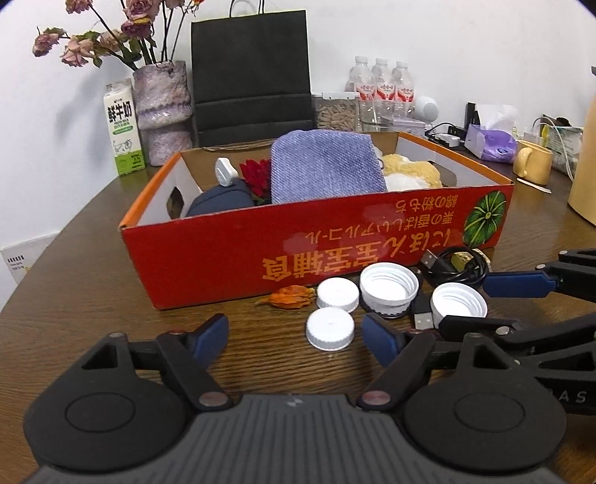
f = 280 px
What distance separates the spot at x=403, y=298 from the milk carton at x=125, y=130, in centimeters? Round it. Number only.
65
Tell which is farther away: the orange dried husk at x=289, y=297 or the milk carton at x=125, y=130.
milk carton
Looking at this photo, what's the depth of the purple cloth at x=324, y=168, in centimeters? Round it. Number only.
22
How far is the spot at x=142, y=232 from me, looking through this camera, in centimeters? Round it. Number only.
15
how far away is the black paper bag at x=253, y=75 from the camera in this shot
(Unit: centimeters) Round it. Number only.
50
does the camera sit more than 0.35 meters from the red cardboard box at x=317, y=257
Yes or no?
No.
